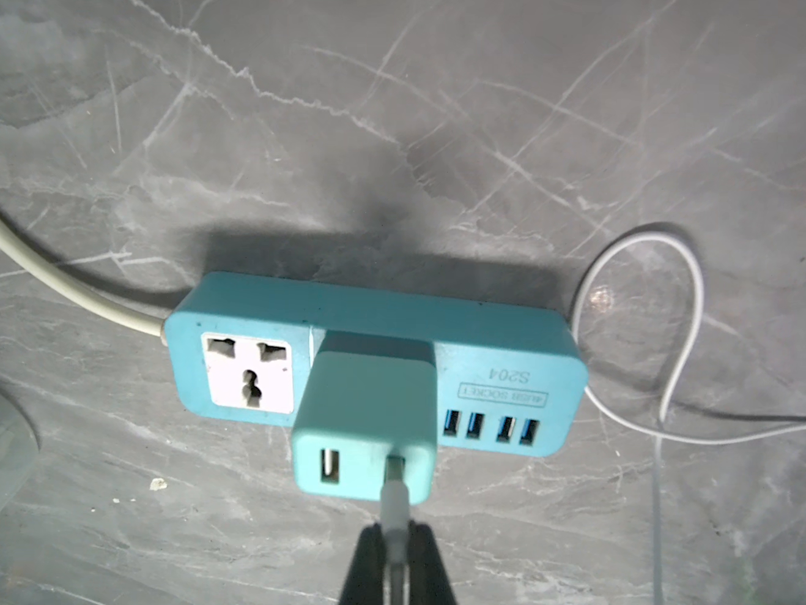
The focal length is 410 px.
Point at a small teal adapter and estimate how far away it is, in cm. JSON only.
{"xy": [385, 373], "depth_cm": 13.3}
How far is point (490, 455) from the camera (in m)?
0.215
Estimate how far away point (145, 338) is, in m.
0.194
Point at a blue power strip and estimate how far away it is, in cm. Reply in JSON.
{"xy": [511, 370], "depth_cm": 14.9}
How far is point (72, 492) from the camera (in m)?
0.254
